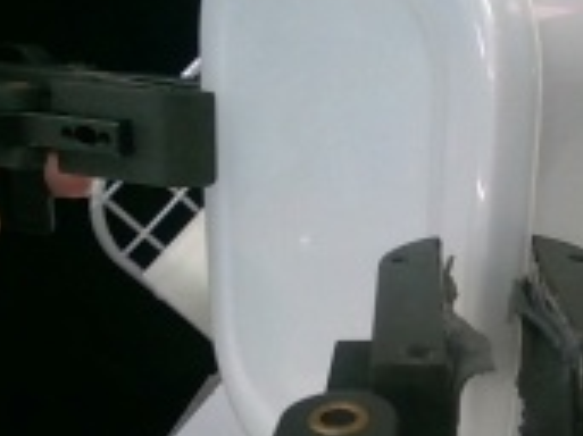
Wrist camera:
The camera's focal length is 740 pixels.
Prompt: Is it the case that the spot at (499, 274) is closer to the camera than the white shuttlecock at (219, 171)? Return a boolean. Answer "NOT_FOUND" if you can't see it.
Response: NOT_FOUND

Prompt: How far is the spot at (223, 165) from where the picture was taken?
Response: About 20 cm

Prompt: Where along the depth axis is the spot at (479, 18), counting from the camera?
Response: About 10 cm

